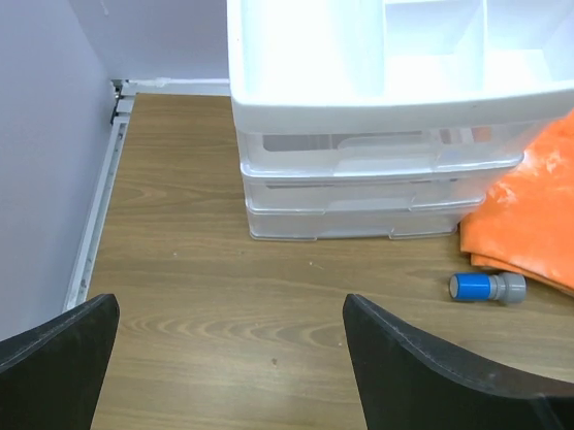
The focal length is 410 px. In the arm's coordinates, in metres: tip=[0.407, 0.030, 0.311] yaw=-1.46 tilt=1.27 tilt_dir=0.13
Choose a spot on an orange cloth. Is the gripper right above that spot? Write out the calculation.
Orange cloth: at (519, 232)
Where the gripper would land: (255, 379)
Gap right in the picture ~ 0.276 m
Gap up in the picture ~ 0.138 m
Picture right, in the arm's axes = (cos(yaw), sin(yaw)) = (cos(-1.46), sin(-1.46)) = (0.111, -0.994)
Picture up, in the arm's axes = (-sin(yaw), cos(yaw)) = (0.994, 0.111)
Move = gap right * picture right + gap up * picture up = 0.276 * (0.111, -0.994) + 0.138 * (0.994, 0.111) = (0.168, -0.259) m
New position = tip + move = (0.407, 0.030) + (0.168, -0.259) = (0.575, -0.229) m
Length of the move = sqrt(0.168**2 + (-0.259)**2) = 0.309 m
Lined up (within 0.02 m)? 0.309 >= 0.02, so no
